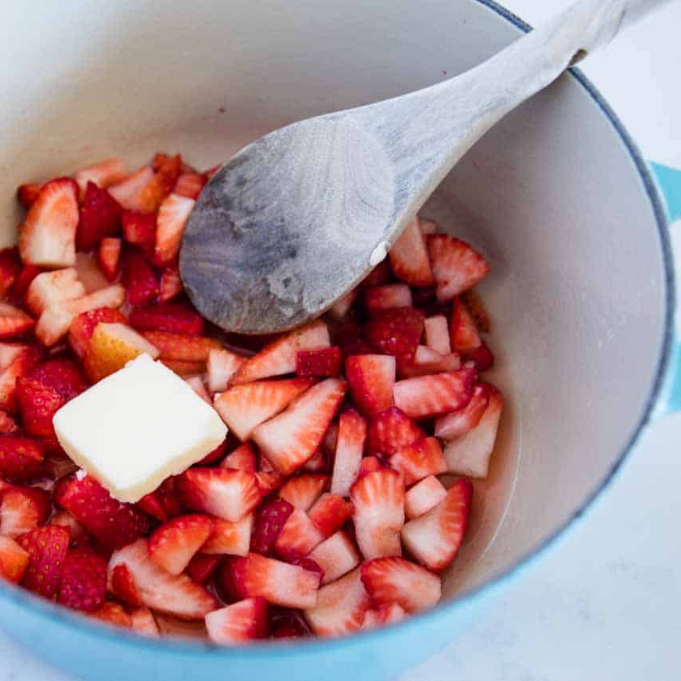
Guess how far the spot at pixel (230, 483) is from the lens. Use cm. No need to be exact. 36 cm.
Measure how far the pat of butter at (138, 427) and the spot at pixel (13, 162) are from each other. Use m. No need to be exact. It's about 0.09 m.
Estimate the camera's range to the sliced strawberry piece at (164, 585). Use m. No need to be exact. The depth is 0.35 m.
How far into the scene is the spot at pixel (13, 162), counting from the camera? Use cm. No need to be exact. Somewhere near 40 cm.
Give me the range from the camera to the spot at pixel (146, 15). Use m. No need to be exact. 0.39 m, roughly.
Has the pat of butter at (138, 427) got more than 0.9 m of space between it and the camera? No
